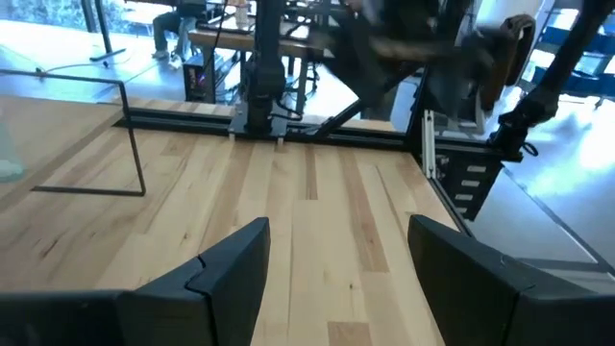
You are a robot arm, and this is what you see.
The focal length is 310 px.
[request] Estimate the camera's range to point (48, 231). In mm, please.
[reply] 406mm
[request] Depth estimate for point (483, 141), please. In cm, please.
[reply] 80cm
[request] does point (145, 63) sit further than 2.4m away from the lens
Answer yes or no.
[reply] yes
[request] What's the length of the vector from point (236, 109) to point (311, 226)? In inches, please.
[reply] 17in
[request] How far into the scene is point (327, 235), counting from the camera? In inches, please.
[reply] 18in
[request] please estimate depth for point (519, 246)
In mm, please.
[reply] 1880mm
